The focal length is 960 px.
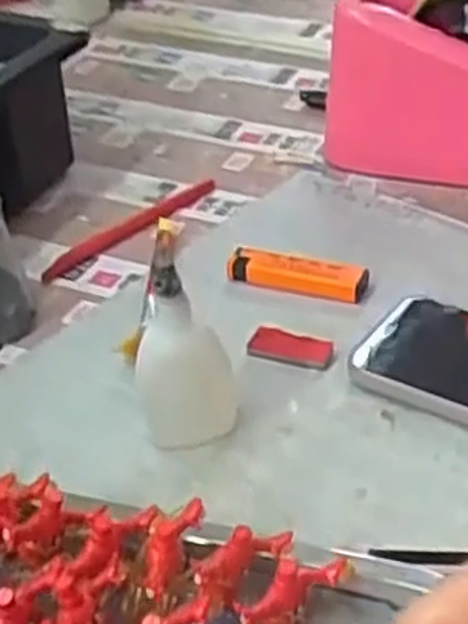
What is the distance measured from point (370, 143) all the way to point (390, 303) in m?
0.173

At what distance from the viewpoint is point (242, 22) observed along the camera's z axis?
935 mm

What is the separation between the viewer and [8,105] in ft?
2.087

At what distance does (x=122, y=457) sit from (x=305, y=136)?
35.0cm

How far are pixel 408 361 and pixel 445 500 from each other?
83 millimetres

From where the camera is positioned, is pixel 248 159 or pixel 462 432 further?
pixel 248 159

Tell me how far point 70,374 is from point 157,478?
0.097 meters

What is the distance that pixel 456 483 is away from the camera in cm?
42.6

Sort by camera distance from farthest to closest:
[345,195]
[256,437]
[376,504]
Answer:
[345,195] > [256,437] > [376,504]

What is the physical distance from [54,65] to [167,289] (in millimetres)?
312

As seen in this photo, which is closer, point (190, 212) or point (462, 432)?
point (462, 432)

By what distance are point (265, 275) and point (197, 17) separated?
46.5cm

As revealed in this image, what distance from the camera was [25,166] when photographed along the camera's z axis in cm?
66.7

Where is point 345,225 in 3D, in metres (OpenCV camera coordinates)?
(0.073, -0.055, 0.629)

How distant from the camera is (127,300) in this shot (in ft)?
1.908

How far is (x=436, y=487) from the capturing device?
42.6cm

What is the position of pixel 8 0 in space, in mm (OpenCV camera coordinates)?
(-210, -289, 973)

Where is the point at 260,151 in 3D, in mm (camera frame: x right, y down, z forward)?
(21, -116, 726)

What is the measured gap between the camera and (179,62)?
87.6 cm

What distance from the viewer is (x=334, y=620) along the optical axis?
359 mm

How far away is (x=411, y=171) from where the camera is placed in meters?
0.666

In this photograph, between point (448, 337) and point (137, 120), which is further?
point (137, 120)

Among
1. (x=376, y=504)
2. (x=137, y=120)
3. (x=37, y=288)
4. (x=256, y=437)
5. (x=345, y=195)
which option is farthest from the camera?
(x=137, y=120)
